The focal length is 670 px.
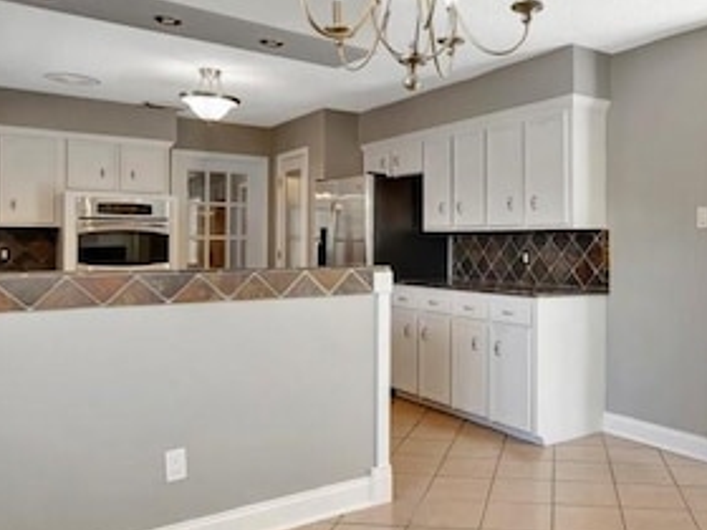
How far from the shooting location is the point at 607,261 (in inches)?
162

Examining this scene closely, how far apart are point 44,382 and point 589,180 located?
9.95ft

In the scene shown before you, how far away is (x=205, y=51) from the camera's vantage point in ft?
14.6

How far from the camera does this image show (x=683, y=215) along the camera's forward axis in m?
3.59

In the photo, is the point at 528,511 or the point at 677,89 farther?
the point at 677,89

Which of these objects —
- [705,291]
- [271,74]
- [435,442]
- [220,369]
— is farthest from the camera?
[271,74]

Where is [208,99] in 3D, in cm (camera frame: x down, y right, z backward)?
(-115, -94, -492)

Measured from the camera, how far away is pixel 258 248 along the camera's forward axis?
7377 millimetres

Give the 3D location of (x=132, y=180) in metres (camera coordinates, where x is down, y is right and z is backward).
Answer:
(-0.75, -1.83, -6.38)

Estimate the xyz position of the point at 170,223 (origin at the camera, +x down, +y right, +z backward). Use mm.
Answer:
(-383, -1518, -6377)

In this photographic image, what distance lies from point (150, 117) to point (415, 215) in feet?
8.63

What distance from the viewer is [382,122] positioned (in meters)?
5.93

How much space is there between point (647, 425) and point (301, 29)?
2943 millimetres

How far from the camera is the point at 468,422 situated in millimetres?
4557

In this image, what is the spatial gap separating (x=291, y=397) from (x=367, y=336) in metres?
0.43

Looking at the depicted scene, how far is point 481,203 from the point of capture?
4.70m

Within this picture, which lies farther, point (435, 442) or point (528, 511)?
point (435, 442)

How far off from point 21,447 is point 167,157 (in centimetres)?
437

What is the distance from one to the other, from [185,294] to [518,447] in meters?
2.20

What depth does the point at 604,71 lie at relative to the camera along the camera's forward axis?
401 centimetres

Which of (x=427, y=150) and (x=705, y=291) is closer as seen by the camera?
(x=705, y=291)

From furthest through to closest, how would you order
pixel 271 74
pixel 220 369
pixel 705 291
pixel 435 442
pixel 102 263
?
pixel 102 263 > pixel 271 74 > pixel 435 442 > pixel 705 291 > pixel 220 369

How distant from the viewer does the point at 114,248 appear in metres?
6.09
